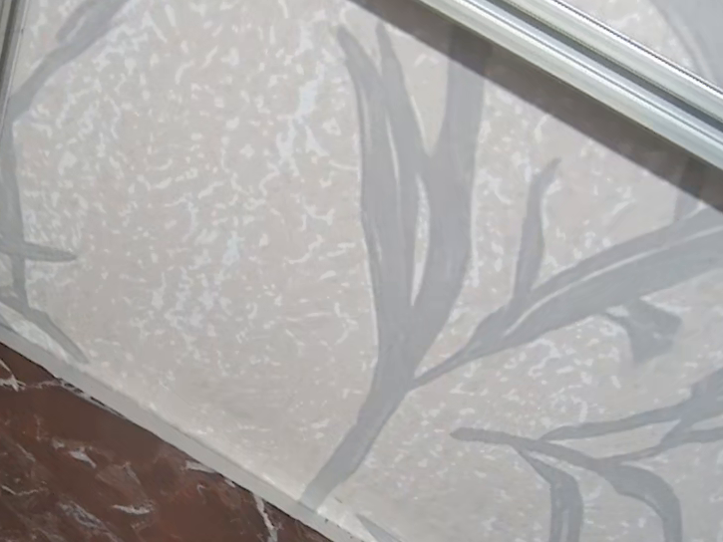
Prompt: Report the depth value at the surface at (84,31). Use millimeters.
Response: 471mm

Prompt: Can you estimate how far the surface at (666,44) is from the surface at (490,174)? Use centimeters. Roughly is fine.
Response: 11cm

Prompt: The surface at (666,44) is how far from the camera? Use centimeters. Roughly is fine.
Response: 47cm

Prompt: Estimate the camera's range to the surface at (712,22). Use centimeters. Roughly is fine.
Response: 46cm

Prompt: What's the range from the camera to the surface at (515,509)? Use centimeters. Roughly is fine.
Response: 61cm

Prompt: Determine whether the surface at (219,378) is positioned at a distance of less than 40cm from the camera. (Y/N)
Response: N

